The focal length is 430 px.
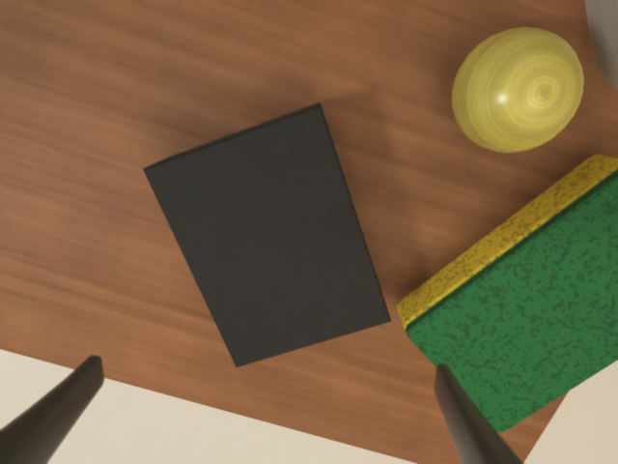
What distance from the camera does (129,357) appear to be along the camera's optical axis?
21.8 cm

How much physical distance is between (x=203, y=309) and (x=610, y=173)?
184 millimetres

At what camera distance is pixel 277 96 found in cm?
17.8

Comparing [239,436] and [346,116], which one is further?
[239,436]

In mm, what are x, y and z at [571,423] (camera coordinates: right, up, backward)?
(141, -103, -232)

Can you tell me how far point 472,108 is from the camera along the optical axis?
148 mm

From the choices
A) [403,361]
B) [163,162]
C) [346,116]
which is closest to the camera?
[163,162]

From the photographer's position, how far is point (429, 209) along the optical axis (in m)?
0.192

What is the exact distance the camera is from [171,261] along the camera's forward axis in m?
0.201

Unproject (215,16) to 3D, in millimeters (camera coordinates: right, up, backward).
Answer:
(-37, 84, -168)

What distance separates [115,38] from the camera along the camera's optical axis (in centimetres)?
17.1

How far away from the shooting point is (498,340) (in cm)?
18.2

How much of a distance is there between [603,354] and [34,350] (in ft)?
0.874

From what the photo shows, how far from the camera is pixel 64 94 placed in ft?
0.584

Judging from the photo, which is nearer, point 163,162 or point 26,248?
point 163,162

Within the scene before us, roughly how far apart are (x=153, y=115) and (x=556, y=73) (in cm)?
15.0

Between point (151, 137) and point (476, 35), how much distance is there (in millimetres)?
139
